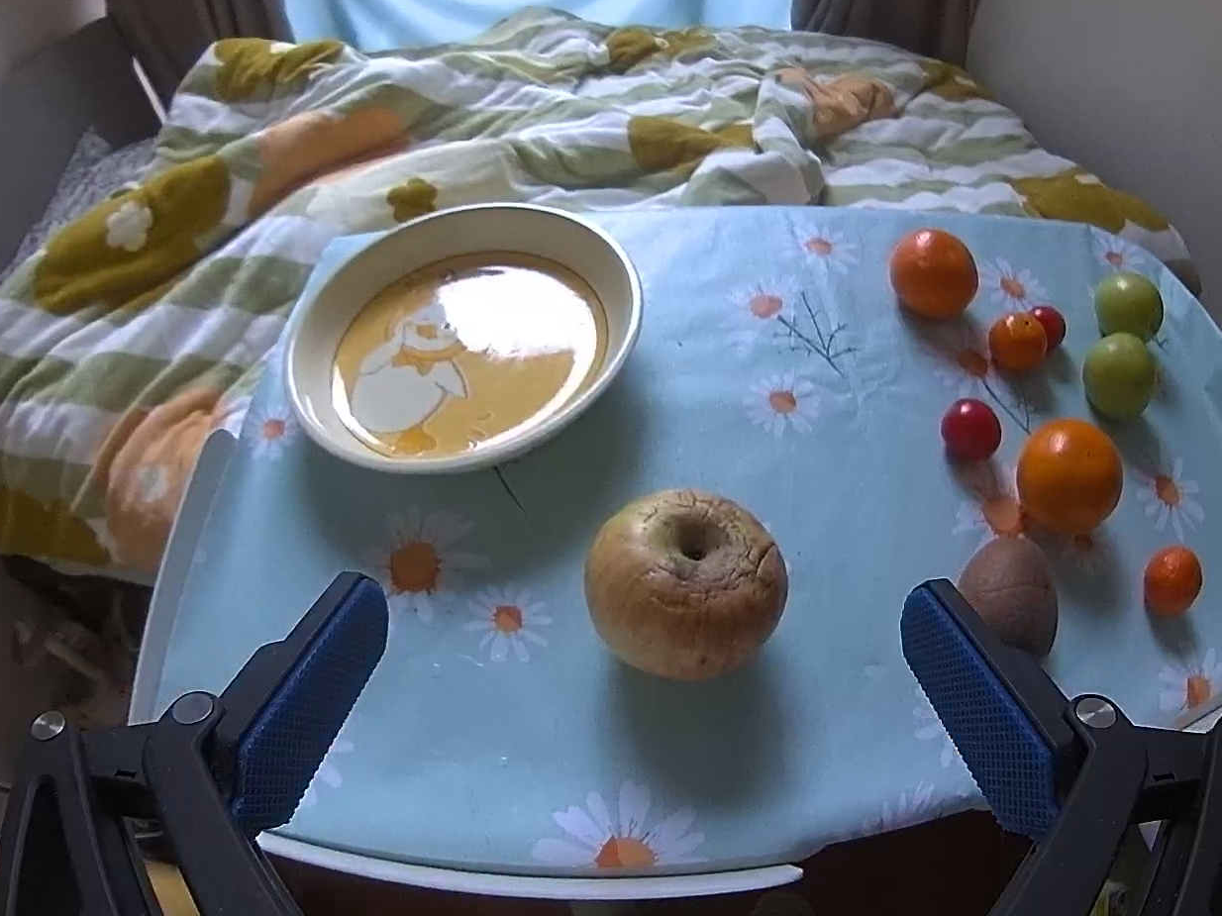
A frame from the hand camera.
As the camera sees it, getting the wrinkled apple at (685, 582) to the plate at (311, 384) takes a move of 8 inches to the left, 3 inches up and 4 inches forward.
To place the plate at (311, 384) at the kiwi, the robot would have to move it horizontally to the right in the image.
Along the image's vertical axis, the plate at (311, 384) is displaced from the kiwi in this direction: up.
